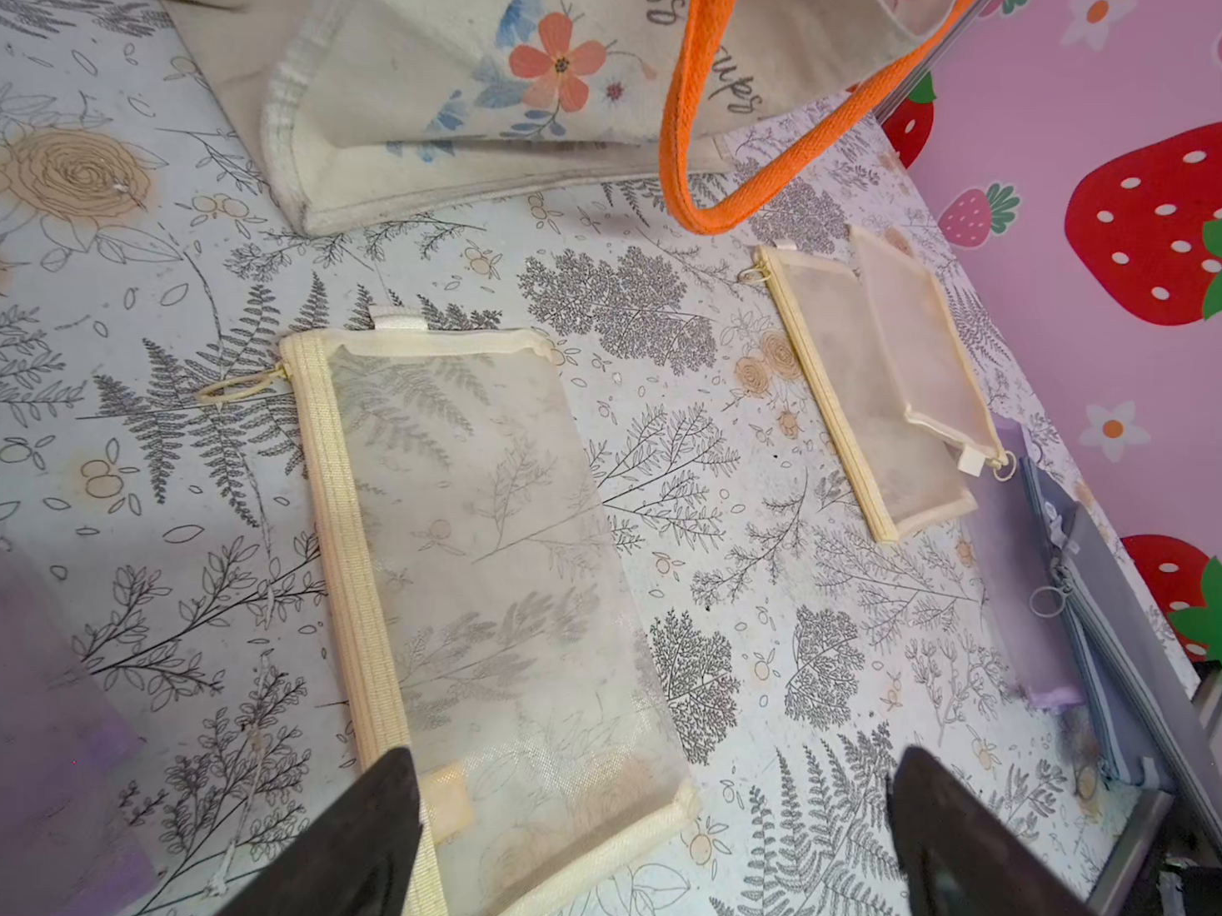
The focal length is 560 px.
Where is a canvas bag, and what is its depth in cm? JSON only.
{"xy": [425, 69], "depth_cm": 22.9}
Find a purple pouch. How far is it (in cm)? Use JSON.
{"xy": [1002, 530], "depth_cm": 44.2}
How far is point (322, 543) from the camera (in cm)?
21.0
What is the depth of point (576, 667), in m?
0.240
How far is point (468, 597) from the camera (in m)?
0.230
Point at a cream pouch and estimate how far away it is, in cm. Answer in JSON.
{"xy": [496, 666], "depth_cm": 22.5}
